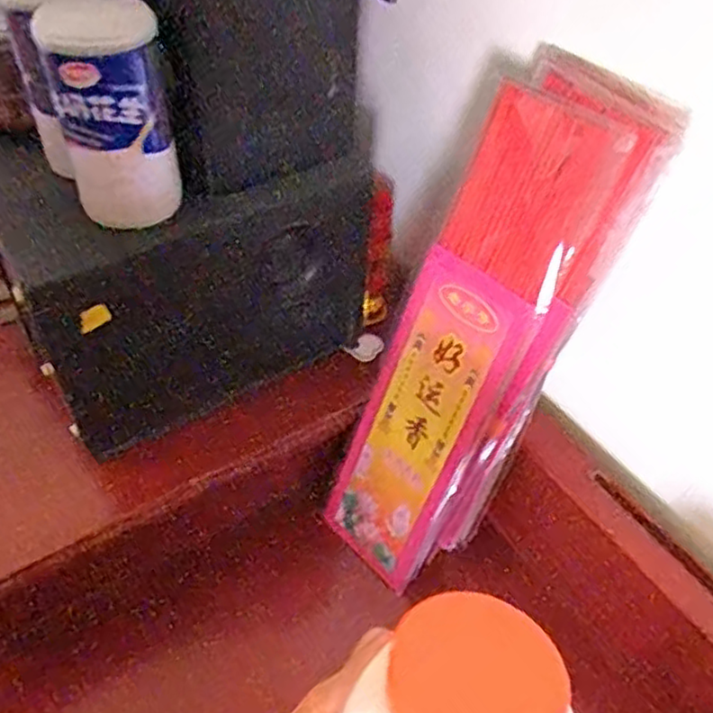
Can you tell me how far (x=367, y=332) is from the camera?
0.643m

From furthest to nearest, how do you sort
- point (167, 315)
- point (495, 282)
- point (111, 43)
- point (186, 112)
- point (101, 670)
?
point (101, 670), point (167, 315), point (495, 282), point (186, 112), point (111, 43)

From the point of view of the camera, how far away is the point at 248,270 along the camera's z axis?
0.533 meters

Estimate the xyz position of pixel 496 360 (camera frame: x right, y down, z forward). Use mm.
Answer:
(98, 3, 485)

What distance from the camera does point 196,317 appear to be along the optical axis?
0.547m

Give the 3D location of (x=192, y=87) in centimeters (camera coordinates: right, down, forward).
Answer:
(-9.7, -15.9, 41.0)

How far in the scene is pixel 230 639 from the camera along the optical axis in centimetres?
64.5

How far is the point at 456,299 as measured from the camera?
49.9cm

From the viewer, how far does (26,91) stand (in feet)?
1.464

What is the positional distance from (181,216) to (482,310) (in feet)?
0.720

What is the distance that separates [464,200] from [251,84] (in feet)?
0.533

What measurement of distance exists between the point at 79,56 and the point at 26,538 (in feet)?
1.233

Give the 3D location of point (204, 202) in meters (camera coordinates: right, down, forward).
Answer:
(-0.104, -0.106, 0.475)

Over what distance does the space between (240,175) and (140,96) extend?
0.308 feet

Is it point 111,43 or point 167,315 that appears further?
point 167,315

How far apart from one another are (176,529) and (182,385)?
13.6cm

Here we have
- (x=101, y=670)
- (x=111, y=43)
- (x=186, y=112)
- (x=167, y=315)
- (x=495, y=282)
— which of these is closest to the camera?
(x=111, y=43)

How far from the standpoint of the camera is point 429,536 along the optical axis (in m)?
0.579

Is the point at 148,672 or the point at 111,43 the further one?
the point at 148,672

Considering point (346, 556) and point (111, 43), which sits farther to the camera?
point (346, 556)

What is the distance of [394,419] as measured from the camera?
1.834 feet

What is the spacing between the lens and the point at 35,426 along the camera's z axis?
0.566 meters

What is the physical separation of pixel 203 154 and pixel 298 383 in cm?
22.4
